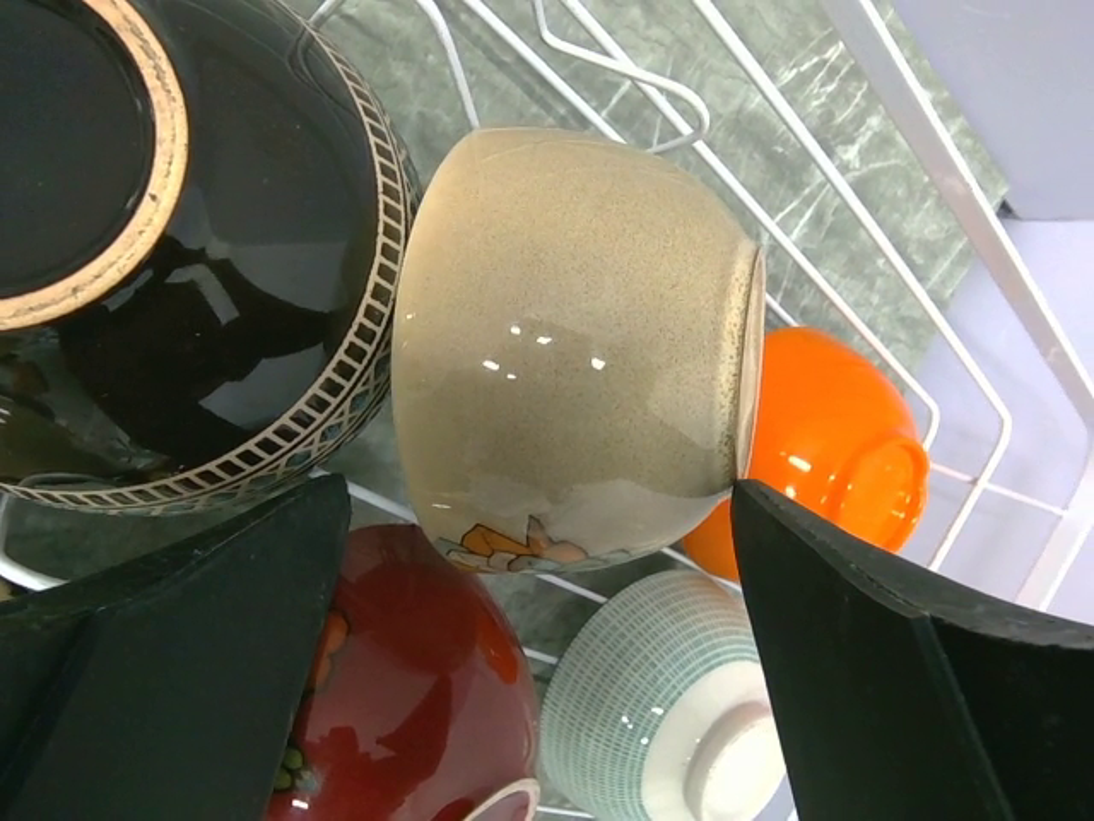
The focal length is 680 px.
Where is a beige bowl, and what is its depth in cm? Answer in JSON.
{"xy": [575, 366], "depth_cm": 12.0}
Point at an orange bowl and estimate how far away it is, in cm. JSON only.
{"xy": [838, 445], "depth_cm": 24.5}
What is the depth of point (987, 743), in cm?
5.9
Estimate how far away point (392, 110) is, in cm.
20.7
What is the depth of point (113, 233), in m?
0.089
